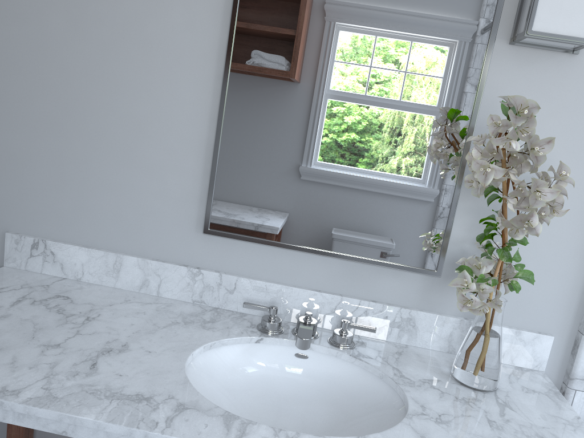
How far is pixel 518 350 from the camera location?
57.1 inches

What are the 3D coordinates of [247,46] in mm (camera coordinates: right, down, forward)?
(-121, -467, 1370)

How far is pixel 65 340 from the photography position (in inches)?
46.9

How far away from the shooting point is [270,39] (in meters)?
1.36

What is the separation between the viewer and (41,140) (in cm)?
151

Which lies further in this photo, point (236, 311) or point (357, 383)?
point (236, 311)

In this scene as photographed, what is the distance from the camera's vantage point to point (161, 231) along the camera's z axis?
1521 mm

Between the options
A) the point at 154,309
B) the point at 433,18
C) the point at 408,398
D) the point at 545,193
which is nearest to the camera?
the point at 545,193

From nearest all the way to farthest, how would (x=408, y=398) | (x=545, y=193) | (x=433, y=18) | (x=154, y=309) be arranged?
(x=545, y=193), (x=408, y=398), (x=433, y=18), (x=154, y=309)

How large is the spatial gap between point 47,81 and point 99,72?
16 cm

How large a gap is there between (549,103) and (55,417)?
53.8 inches

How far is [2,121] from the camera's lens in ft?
4.96

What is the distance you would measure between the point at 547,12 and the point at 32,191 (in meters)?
1.50

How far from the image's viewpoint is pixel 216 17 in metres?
1.39

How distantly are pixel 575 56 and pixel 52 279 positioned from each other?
1602 mm

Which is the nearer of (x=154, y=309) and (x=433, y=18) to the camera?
(x=433, y=18)

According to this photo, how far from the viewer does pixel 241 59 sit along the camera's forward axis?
1378 millimetres

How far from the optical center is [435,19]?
4.29ft

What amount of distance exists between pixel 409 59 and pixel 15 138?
1168 mm

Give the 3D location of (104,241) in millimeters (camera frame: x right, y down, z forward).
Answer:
(-573, 69, 1546)

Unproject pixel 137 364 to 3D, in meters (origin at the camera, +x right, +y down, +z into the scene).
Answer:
(-0.35, 0.33, 1.14)

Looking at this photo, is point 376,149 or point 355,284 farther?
point 355,284

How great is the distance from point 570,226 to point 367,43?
75 cm
